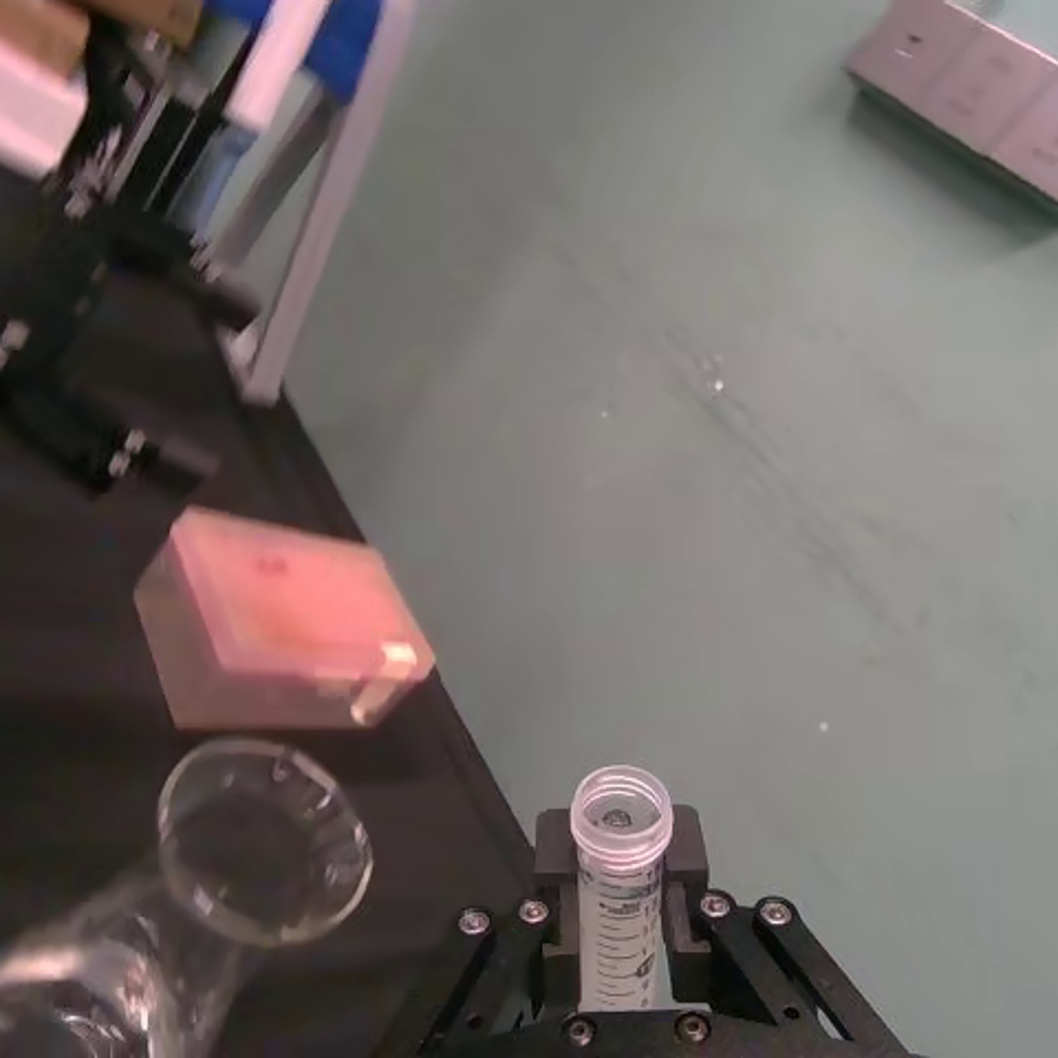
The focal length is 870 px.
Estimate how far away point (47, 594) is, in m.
0.367
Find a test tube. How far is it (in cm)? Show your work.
Position in the image: (622, 816)
Endpoints: (578, 888), (660, 888)
Apparent size = 660 - 578 = 82 px
True size ≈ 1.4 cm
Distance from the camera = focal length × true size / apparent size = 870 × 1.4 / 82 = 14.9 cm
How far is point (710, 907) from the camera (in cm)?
13.6
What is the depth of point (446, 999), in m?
0.113
